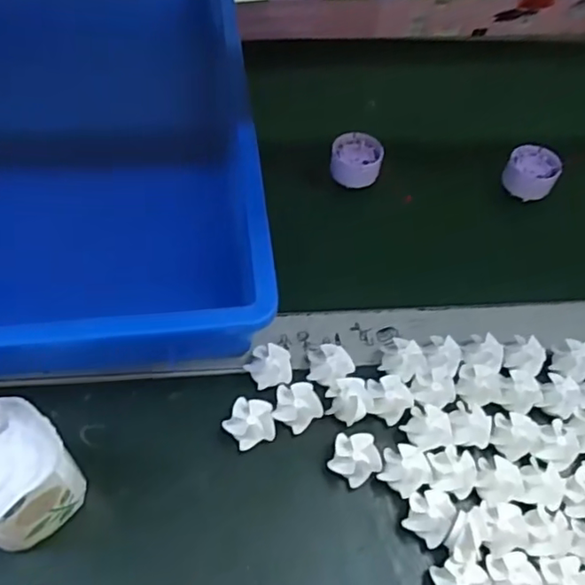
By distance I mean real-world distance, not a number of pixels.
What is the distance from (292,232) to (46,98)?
1.632 feet

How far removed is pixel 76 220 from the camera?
735mm

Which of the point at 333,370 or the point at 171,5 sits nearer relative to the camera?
the point at 333,370

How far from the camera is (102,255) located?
2.451ft

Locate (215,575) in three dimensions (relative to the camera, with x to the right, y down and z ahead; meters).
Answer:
(-0.047, 0.174, 0.363)

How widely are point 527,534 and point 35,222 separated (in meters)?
0.614

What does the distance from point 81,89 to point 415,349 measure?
55.4 centimetres

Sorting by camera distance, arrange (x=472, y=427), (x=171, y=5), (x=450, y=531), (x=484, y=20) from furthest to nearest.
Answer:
(x=171, y=5), (x=484, y=20), (x=472, y=427), (x=450, y=531)

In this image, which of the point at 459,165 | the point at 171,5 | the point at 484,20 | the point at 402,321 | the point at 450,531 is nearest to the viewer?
the point at 450,531

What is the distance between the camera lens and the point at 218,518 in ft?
1.247

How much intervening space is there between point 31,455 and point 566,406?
357mm

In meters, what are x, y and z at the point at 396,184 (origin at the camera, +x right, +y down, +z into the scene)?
(0.179, -0.185, 1.013)

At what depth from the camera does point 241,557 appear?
368 millimetres

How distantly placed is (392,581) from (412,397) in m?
0.121

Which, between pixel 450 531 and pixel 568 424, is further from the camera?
pixel 568 424

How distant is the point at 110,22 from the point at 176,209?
0.821 ft

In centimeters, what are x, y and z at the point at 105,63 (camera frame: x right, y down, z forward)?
(-24.0, -29.3, 75.4)

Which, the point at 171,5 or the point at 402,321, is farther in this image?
the point at 171,5

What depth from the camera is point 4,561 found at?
1.165ft

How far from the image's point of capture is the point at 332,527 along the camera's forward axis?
377mm

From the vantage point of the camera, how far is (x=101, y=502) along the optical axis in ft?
1.255

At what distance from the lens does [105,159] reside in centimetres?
75.5

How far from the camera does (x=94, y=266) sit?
74.1 centimetres
